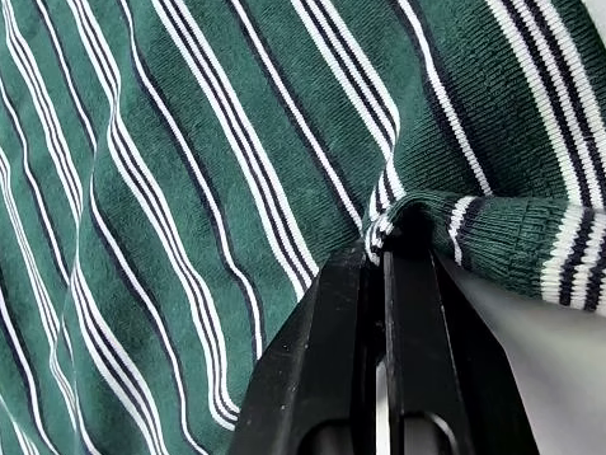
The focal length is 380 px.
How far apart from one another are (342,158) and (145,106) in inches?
2.77

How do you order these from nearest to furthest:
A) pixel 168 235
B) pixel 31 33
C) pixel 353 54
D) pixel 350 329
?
pixel 350 329, pixel 353 54, pixel 168 235, pixel 31 33

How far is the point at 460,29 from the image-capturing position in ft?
0.252

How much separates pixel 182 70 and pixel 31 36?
98 millimetres

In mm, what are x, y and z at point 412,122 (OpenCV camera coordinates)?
(25, -24, 84)

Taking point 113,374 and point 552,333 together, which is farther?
point 113,374

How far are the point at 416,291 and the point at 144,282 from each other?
0.102 m

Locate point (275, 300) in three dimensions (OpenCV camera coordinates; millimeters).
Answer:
(-8, 21, 113)

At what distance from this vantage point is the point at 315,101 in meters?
0.103

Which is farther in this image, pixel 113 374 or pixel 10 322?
pixel 10 322

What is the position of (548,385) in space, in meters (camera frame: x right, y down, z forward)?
(0.056, 0.036, 0.082)

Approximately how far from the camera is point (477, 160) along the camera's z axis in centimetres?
7.8

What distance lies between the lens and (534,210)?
0.224ft

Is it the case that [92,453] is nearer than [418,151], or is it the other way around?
[418,151]

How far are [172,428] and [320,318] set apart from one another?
10.5 centimetres

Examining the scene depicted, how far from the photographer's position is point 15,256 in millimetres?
188

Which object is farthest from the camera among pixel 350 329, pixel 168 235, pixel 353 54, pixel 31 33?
pixel 31 33

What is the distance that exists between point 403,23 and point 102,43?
0.115 m

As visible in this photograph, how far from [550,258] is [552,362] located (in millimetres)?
31

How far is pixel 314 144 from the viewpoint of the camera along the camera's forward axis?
103mm

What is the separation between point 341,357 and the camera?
6.0 cm

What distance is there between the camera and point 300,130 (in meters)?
0.105

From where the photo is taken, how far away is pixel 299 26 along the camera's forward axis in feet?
0.345
